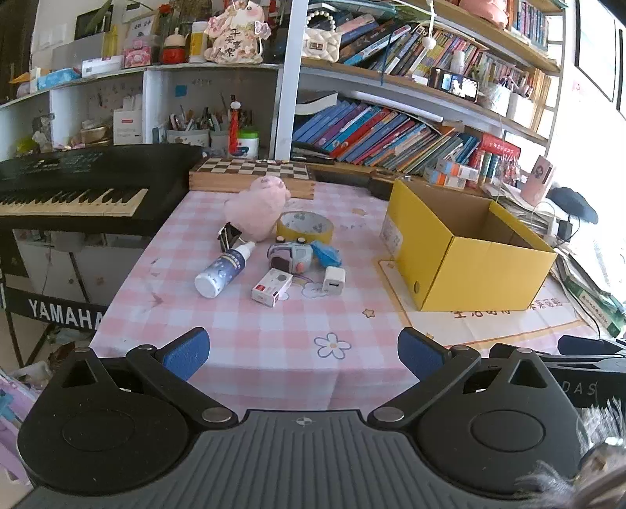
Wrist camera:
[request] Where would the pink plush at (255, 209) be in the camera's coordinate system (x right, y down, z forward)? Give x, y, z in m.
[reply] (-0.069, -0.076, 0.422)
